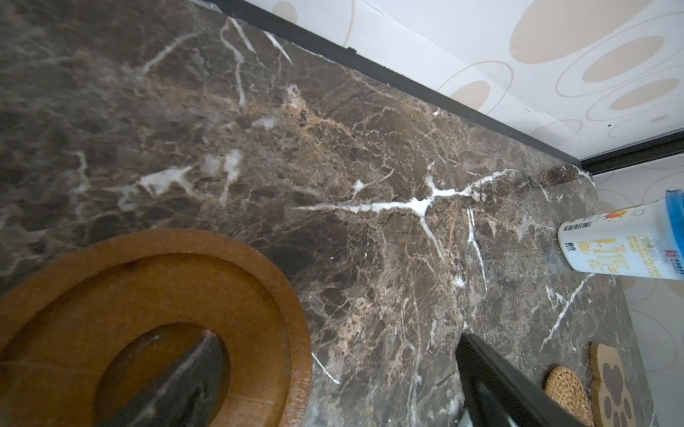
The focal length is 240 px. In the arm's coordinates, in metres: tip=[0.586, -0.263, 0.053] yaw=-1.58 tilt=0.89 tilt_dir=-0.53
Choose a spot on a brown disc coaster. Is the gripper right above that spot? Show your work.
Brown disc coaster: at (148, 324)
Where the gripper would land: (311, 341)
Gap right in the image: about -0.064 m
Gap up in the image: about 0.011 m
Image right, in the arm's axes = (cos(yaw), sin(yaw)) = (cos(-1.58), sin(-1.58)) = (-0.009, -1.000)
Image up, in the arm's axes = (-sin(yaw), cos(yaw)) = (1.000, -0.009)
Move = gap right * image right + gap up * image up = -0.064 * (-0.009, -1.000) + 0.011 * (1.000, -0.009) = (0.012, 0.064) m
Target = tip + move = (0.586, -0.263) + (0.012, 0.064) = (0.598, -0.199) m
Distance to move = sqrt(0.012^2 + 0.064^2) = 0.065 m
Lined up (within 0.02 m)? 0.065 >= 0.02, so no
